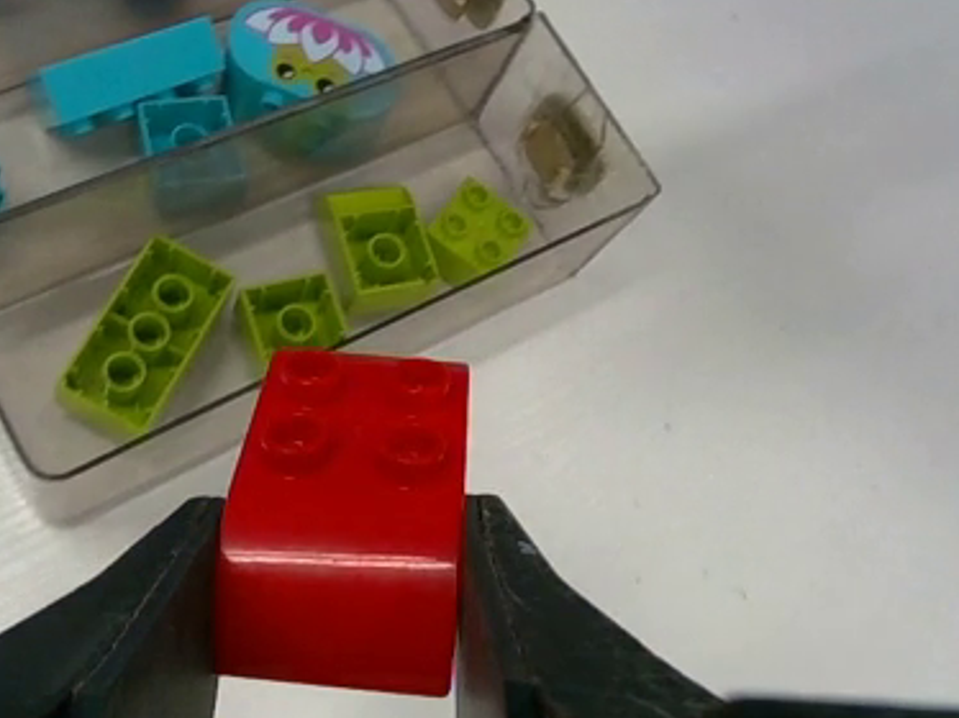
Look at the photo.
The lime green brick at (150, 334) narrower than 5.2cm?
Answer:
yes
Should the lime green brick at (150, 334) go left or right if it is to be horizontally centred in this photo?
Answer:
right
